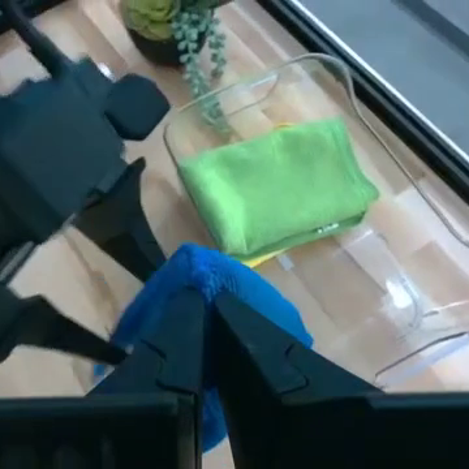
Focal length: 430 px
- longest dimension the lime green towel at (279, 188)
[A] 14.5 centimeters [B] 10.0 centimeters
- A
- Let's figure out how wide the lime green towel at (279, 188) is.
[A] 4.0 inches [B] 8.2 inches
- A
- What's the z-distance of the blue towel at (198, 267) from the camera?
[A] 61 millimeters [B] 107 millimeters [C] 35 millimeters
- B
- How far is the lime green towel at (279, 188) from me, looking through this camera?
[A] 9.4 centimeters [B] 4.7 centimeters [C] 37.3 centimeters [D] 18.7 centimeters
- C
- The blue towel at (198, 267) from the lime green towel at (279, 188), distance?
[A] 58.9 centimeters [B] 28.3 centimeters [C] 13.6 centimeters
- B
